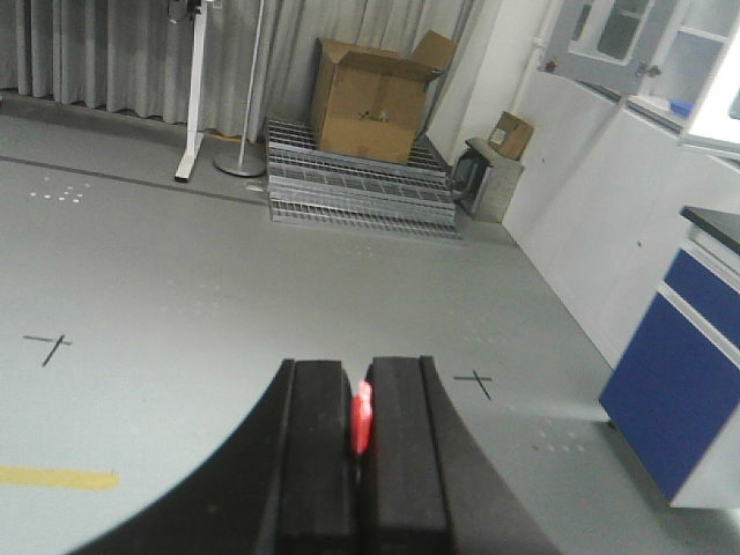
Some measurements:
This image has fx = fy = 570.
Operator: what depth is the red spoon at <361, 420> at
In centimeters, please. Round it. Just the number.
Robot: 10
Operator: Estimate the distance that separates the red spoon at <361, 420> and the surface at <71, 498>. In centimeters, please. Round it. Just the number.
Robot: 136
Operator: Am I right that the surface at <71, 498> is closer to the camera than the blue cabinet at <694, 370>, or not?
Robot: yep
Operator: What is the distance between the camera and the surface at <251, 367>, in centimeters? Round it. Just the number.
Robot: 169
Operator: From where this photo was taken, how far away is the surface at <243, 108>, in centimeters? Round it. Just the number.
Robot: 325
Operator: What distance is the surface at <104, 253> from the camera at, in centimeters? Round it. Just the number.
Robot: 202
